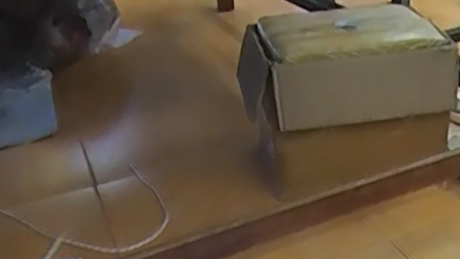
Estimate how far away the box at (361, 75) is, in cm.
102.2
